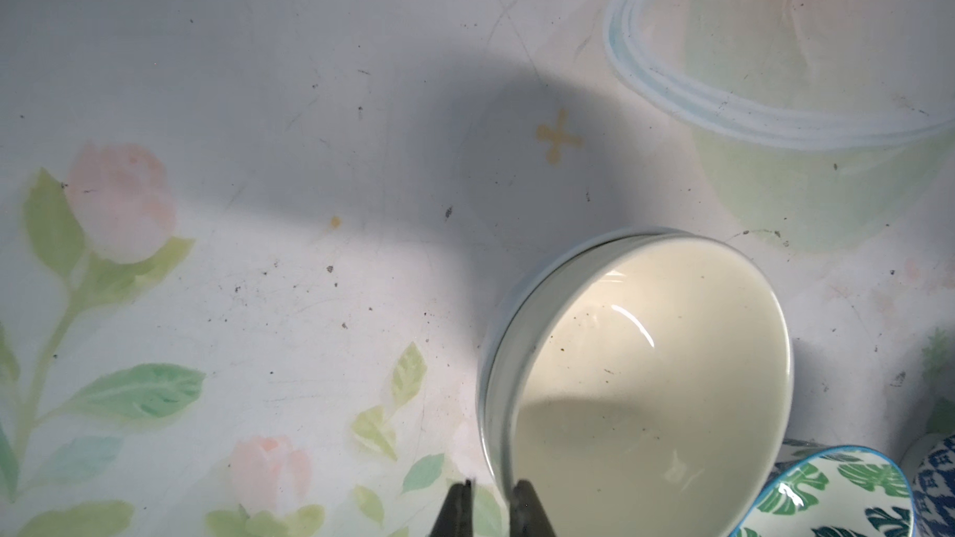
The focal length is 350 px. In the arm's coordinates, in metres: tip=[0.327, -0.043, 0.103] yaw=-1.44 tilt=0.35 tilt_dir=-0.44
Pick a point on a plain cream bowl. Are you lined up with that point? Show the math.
Plain cream bowl: pixel (636, 373)
Going straight down, the gripper lands at: (486, 466)
Offset right in the image ≈ 0.074 m
Offset up in the image ≈ 0.003 m
Image right, in the arm's axes = (cos(yaw), sin(yaw)) = (cos(-1.44), sin(-1.44)) = (0.130, -0.991)
Image up, in the arm's axes = (-sin(yaw), cos(yaw)) = (0.991, 0.130)
Move = offset right × image right + offset up × image up = 0.074 × (0.130, -0.991) + 0.003 × (0.991, 0.130) = (0.013, -0.073) m
Target = tip + move = (0.327, -0.043) + (0.013, -0.073) = (0.340, -0.116) m
Length of the move = √(0.013² + (-0.073)²) = 0.074 m
Lined up (within 0.02 m)? 0.074 ≥ 0.02, so no
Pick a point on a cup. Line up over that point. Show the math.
Cup: pixel (828, 523)
Going straight down, the gripper lands at: (486, 466)
Offset right in the image ≈ 0.216 m
Offset up in the image ≈ -0.101 m
Image right, in the arm's axes = (cos(yaw), sin(yaw)) = (cos(-1.44), sin(-1.44)) = (0.130, -0.991)
Image up, in the arm's axes = (-sin(yaw), cos(yaw)) = (0.991, 0.130)
Move = offset right × image right + offset up × image up = 0.216 × (0.130, -0.991) + (-0.101) × (0.991, 0.130) = (-0.072, -0.227) m
Target = tip + move = (0.327, -0.043) + (-0.072, -0.227) = (0.255, -0.270) m
Length of the move = √((-0.072)² + (-0.227)²) = 0.238 m
Already lined up (within 0.02 m)? 0.238 ≥ 0.02, so no
